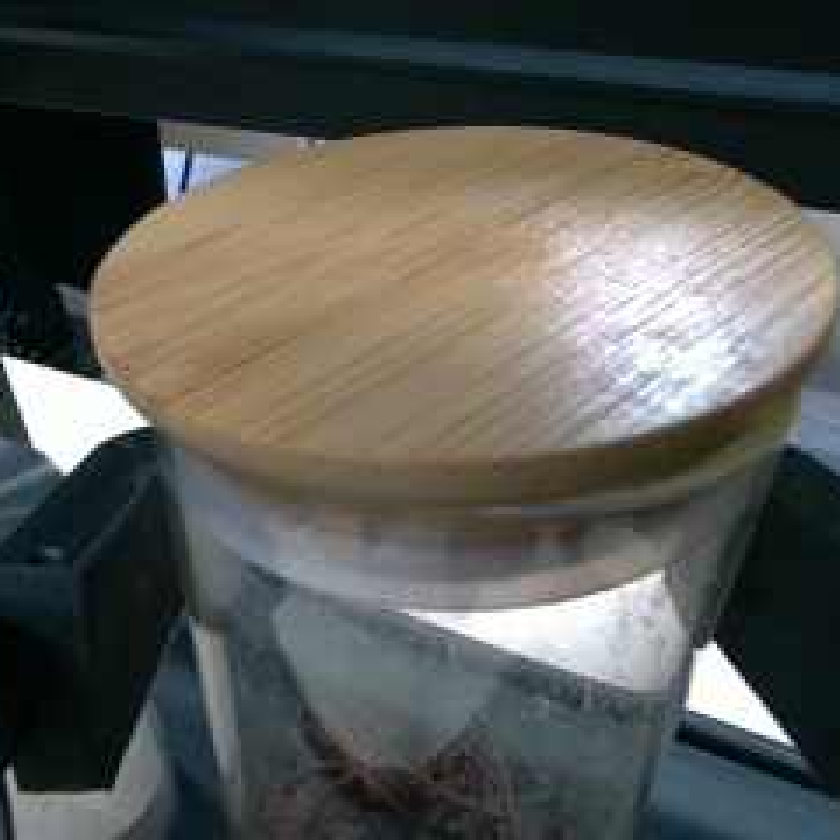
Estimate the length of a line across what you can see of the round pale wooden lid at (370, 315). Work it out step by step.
Actual size ≈ 5.2 cm
Endpoints: (92, 315), (834, 315)
Apparent size = 834 − 92 = 742 px
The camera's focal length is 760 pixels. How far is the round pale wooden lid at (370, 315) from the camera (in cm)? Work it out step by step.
Depth = focal length × actual size ÷ apparent size = 760 × 5.2 ÷ 742 = 5.3 cm
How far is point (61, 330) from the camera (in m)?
1.383
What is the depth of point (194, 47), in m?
0.156
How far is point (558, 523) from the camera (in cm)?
4.7
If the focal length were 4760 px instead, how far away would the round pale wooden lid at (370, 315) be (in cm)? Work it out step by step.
Depth = focal length × actual size ÷ apparent size = 4760 × 5.2 ÷ 742 = 33.4 cm
